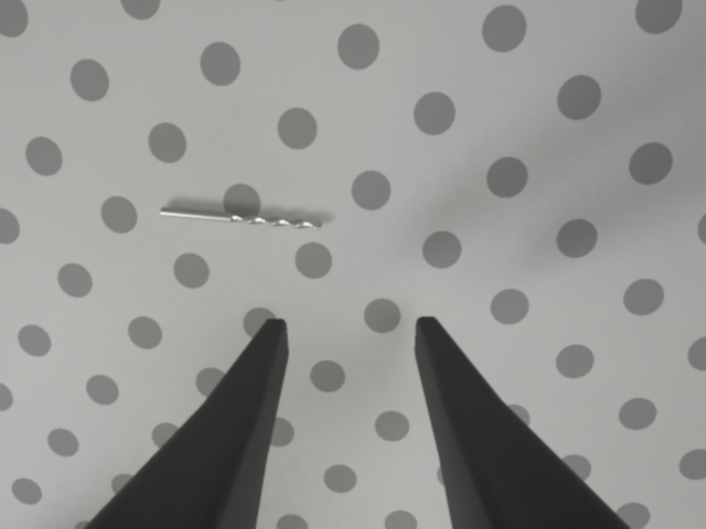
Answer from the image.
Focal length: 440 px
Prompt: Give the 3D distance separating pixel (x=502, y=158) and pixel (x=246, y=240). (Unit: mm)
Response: 104 mm

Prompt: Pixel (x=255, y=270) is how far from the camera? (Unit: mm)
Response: 180 mm

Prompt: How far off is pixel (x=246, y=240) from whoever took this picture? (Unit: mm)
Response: 177 mm

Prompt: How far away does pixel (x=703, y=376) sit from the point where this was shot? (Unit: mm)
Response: 178 mm

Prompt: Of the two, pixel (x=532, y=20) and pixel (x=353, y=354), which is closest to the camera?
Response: pixel (x=532, y=20)

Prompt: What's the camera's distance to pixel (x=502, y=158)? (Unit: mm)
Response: 163 mm

